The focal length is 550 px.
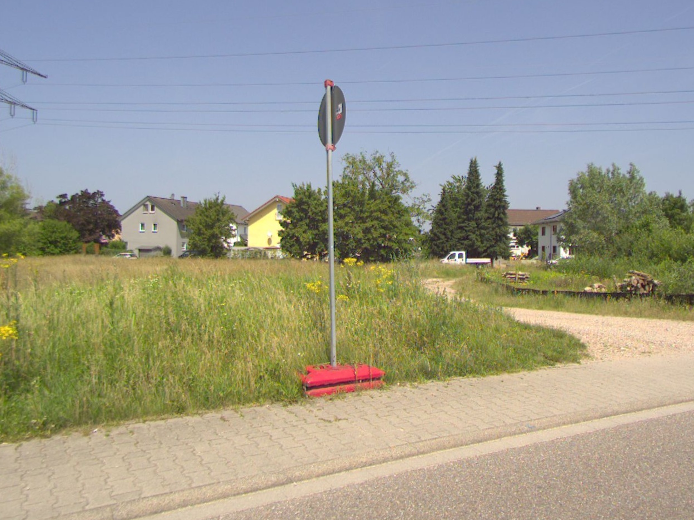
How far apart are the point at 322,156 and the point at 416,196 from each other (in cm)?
7326

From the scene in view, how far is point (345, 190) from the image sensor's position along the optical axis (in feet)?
186

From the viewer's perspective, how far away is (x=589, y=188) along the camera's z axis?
42391 millimetres

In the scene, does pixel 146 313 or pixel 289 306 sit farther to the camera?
pixel 289 306

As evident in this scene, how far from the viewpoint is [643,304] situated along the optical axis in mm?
12347

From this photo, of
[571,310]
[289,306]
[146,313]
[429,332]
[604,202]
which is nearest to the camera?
[146,313]

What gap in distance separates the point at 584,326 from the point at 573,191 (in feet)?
129

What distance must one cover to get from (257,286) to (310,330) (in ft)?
8.10

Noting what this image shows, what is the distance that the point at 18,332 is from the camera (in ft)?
16.6

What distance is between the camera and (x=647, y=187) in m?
42.9

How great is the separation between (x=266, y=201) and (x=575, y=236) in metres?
47.1

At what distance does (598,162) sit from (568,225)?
17.5ft

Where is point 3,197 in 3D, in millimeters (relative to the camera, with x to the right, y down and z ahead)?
(-31243, -5511, 49631)

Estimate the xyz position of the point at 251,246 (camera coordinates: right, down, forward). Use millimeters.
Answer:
(-12974, -1812, 74396)

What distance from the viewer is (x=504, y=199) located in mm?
69860

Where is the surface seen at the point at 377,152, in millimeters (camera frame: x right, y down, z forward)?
(4293, -14690, 77570)

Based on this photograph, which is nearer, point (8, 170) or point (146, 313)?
point (146, 313)

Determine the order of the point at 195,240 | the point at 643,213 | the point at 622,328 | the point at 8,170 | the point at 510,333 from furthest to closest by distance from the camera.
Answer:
the point at 195,240 → the point at 8,170 → the point at 643,213 → the point at 622,328 → the point at 510,333

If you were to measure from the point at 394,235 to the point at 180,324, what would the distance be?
1998 inches

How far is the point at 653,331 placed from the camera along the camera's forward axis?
342 inches

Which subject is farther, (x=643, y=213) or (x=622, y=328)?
(x=643, y=213)

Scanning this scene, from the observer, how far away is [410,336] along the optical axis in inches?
270

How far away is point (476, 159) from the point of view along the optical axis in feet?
229
